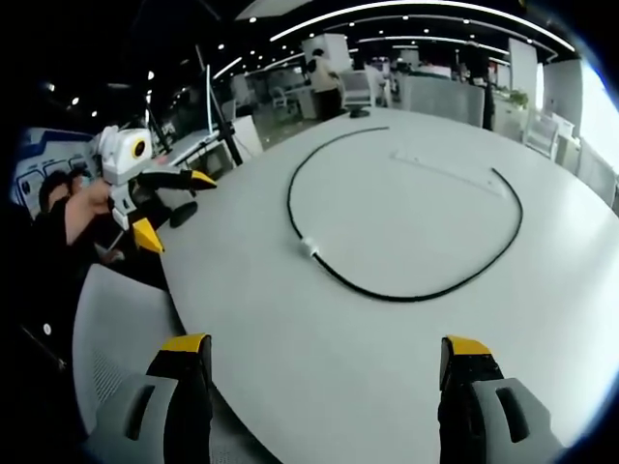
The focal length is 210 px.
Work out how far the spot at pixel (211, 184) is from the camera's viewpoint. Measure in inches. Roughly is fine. 11 inches
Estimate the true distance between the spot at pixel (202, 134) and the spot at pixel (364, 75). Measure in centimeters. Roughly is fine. 239 centimeters
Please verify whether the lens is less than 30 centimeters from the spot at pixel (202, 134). No
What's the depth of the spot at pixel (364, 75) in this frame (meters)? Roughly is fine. 1.92 meters
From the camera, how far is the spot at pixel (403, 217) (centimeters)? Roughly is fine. 32 centimeters
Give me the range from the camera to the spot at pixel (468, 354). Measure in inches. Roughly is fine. 3 inches
